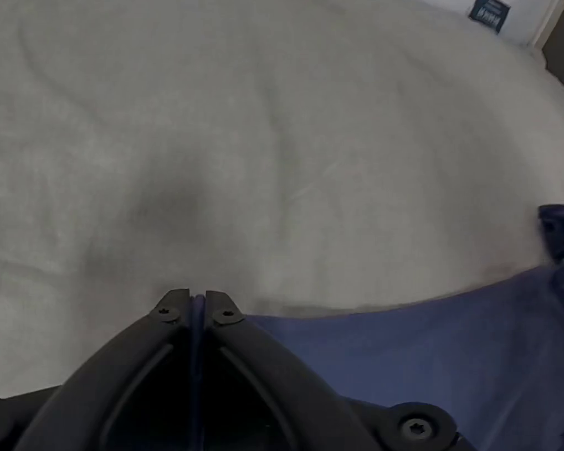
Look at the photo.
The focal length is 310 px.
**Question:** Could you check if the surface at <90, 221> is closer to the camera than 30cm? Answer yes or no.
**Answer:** yes

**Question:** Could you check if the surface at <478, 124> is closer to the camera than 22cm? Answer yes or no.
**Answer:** no

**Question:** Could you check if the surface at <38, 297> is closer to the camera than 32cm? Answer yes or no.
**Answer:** yes

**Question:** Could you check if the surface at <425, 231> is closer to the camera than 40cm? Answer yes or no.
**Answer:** yes

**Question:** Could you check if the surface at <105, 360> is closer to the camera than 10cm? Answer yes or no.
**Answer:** yes

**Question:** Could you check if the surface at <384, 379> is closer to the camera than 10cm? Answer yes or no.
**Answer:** no

